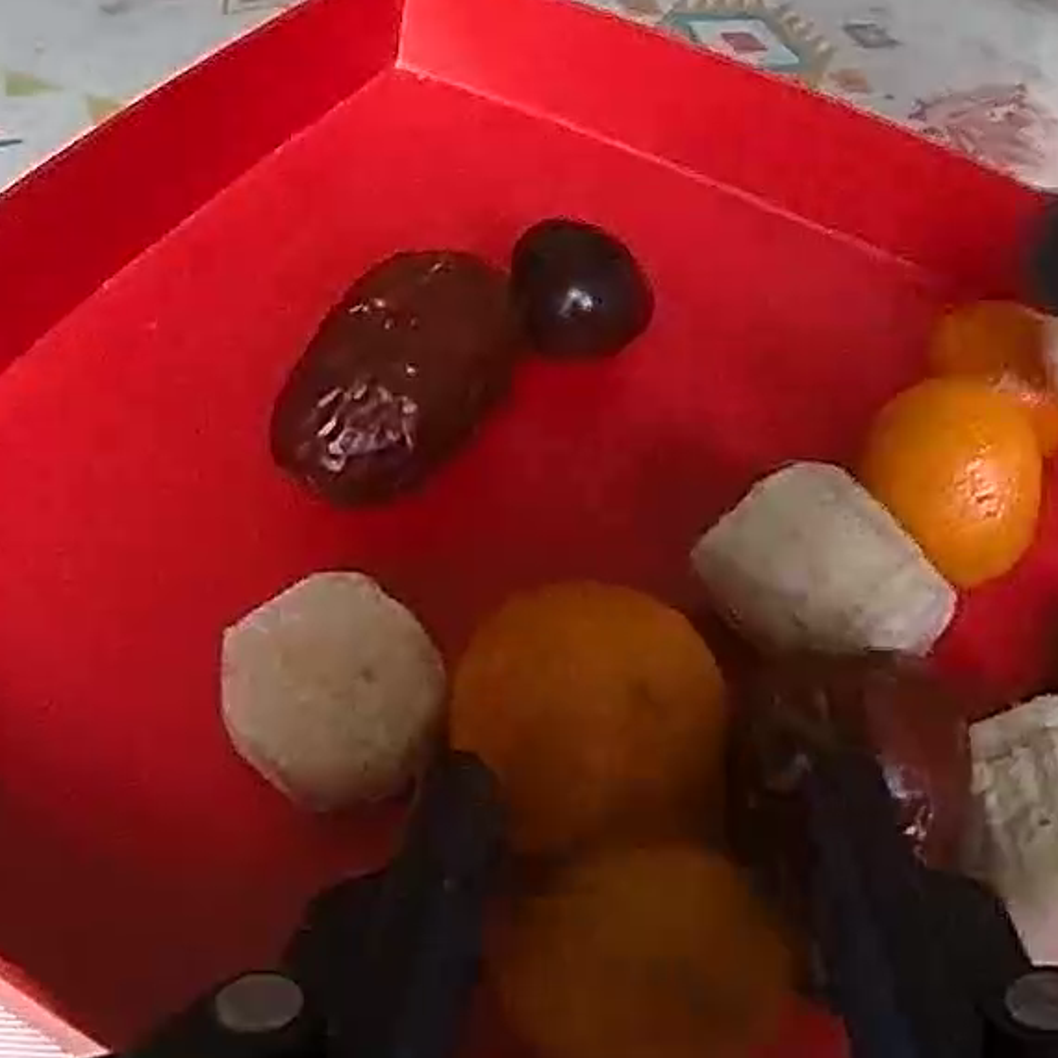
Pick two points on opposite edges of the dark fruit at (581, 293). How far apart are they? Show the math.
Real size ≈ 2.7 cm
Opposite edges: (556, 219), (602, 356)
Size in the image = sqrt((602 - 556)^2 + (356 - 219)^2) = 145 px
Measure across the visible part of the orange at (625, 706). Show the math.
Real size ≈ 3.4 cm
Opposite edges: (448, 737), (724, 690)
Size in the image = sqrt((724 - 448)^2 + (737 - 690)^2) = 280 px
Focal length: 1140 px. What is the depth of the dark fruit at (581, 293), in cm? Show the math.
Distance from the camera = focal length * real size / size in the image = 1140 * 2.7 / 145 = 21.2 cm
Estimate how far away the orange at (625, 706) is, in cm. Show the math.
Distance from the camera = focal length * real size / size in the image = 1140 * 3.4 / 280 = 13.8 cm
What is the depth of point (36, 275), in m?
0.178
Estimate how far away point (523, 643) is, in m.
0.136
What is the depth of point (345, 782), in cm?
13.4
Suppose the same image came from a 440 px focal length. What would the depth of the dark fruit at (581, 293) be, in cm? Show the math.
Distance from the camera = focal length * real size / size in the image = 440 * 2.7 / 145 = 8.2 cm
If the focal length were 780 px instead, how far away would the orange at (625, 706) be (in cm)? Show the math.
Distance from the camera = focal length * real size / size in the image = 780 * 3.4 / 280 = 9.5 cm
